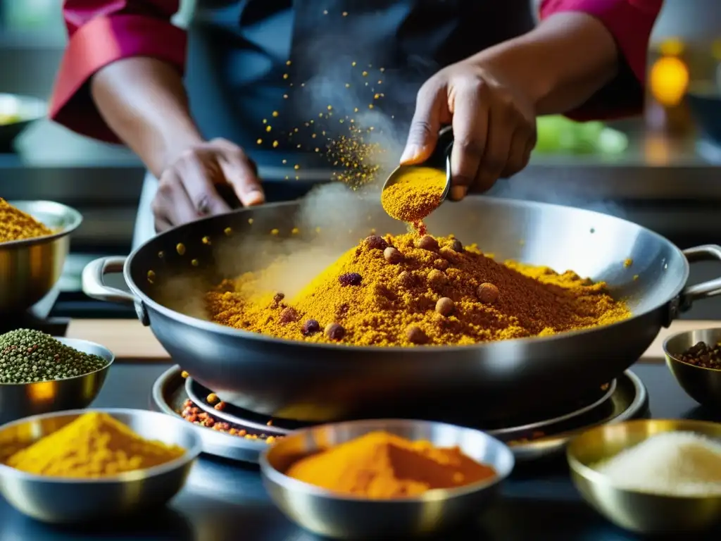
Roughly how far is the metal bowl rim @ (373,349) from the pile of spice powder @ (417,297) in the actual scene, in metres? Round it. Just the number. 0.14
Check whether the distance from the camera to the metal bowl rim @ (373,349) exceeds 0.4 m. Yes.
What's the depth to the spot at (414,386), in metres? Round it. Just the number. 0.90
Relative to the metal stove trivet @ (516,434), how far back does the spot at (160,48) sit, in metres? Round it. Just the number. 0.56
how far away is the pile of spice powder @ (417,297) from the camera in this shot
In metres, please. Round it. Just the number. 1.02
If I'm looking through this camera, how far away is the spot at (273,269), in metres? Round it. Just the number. 1.21
